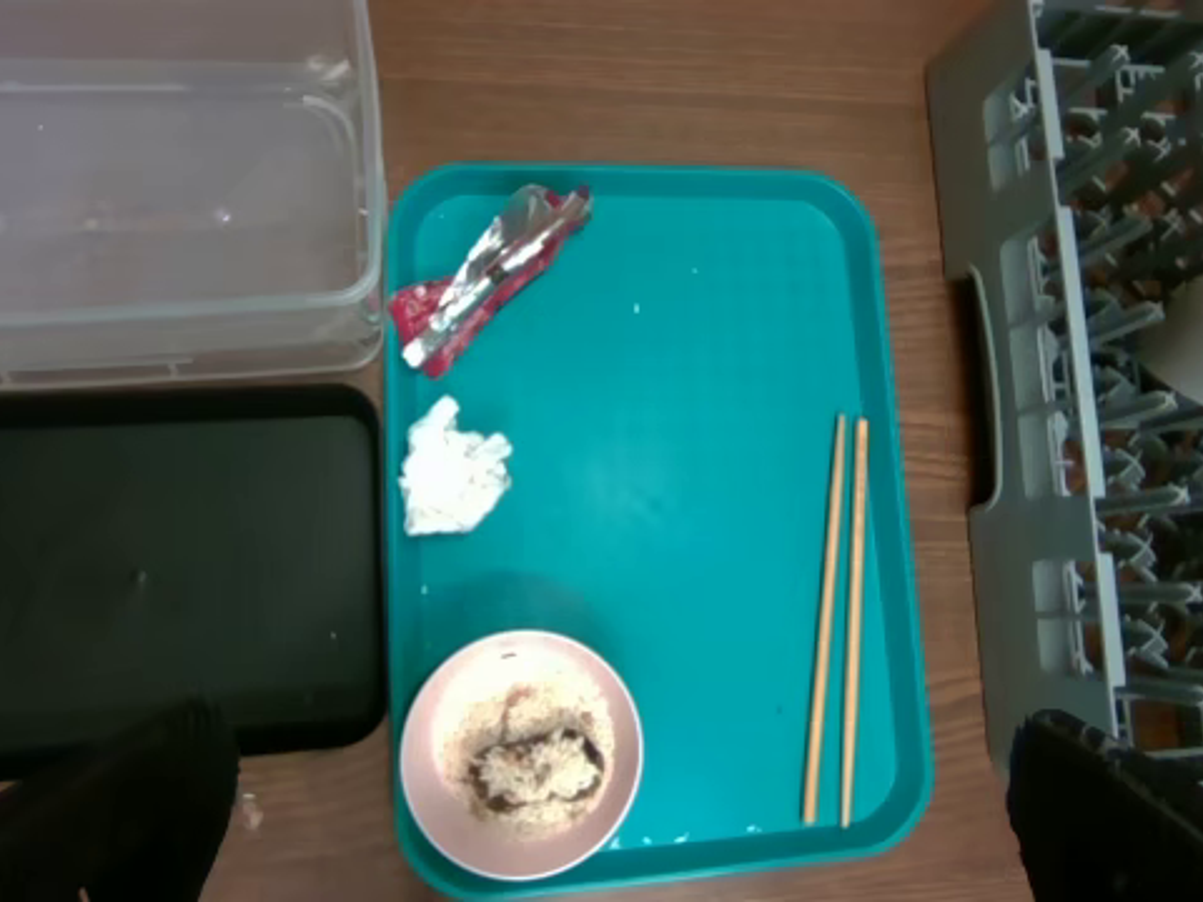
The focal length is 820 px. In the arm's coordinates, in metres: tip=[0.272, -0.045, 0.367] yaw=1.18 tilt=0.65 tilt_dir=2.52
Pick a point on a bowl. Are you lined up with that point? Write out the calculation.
Bowl: at (505, 660)
Going straight down, the gripper lands at: (509, 631)
Offset right in the image ~ 0.000 m
Offset up in the image ~ -0.015 m
Image right, in the arm's axes = (cos(yaw), sin(yaw)) = (cos(1.18), sin(1.18)) = (0.381, 0.925)
Image up, in the arm's axes = (-sin(yaw), cos(yaw)) = (-0.925, 0.381)
Move = offset right * image right + offset up * image up = 0.000 * (0.381, 0.925) + (-0.015) * (-0.925, 0.381) = (0.014, -0.006) m
Target = tip + move = (0.272, -0.045) + (0.014, -0.006) = (0.286, -0.051) m
Length of the move = sqrt(0.014**2 + (-0.006)**2) = 0.015 m
Lined up (within 0.02 m)? 0.015 < 0.02, so yes
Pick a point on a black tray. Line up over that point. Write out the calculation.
Black tray: at (104, 559)
Going straight down, the gripper lands at: (509, 631)
Offset right in the image ~ -0.213 m
Offset up in the image ~ 0.034 m
Image right, in the arm's axes = (cos(yaw), sin(yaw)) = (cos(1.18), sin(1.18)) = (0.381, 0.925)
Image up, in the arm's axes = (-sin(yaw), cos(yaw)) = (-0.925, 0.381)
Move = offset right * image right + offset up * image up = -0.213 * (0.381, 0.925) + 0.034 * (-0.925, 0.381) = (-0.113, -0.184) m
Target = tip + move = (0.272, -0.045) + (-0.113, -0.184) = (0.159, -0.229) m
Length of the move = sqrt((-0.113)**2 + (-0.184)**2) = 0.216 m
Lined up to begin with (within 0.02 m)? 0.216 >= 0.02, so no
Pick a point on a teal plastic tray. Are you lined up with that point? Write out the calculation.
Teal plastic tray: at (665, 372)
Going straight down, the gripper lands at: (509, 631)
Offset right in the image ~ 0.091 m
Offset up in the image ~ 0.153 m
Image right, in the arm's axes = (cos(yaw), sin(yaw)) = (cos(1.18), sin(1.18)) = (0.381, 0.925)
Image up, in the arm's axes = (-sin(yaw), cos(yaw)) = (-0.925, 0.381)
Move = offset right * image right + offset up * image up = 0.091 * (0.381, 0.925) + 0.153 * (-0.925, 0.381) = (-0.107, 0.142) m
Target = tip + move = (0.272, -0.045) + (-0.107, 0.142) = (0.165, 0.097) m
Length of the move = sqrt((-0.107)**2 + 0.142**2) = 0.178 m
Lined up (within 0.02 m)? 0.178 >= 0.02, so no
